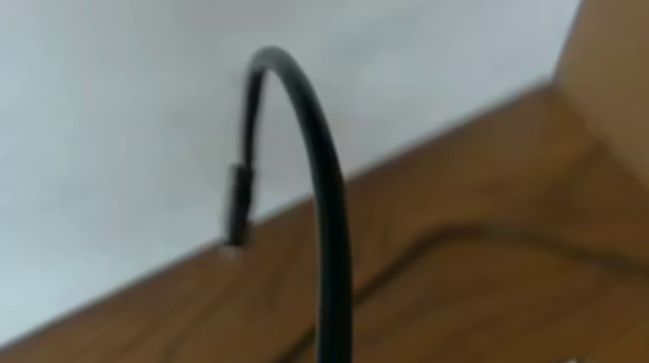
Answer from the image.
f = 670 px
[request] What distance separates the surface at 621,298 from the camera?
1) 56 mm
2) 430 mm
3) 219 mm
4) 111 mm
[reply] 2)
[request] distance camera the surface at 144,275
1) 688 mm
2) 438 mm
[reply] 2)
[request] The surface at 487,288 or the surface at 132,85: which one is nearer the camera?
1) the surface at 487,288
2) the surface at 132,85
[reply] 2)
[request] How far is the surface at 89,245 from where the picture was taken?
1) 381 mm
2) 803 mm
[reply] 1)
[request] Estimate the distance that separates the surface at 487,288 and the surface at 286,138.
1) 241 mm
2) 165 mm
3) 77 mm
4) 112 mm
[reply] 2)
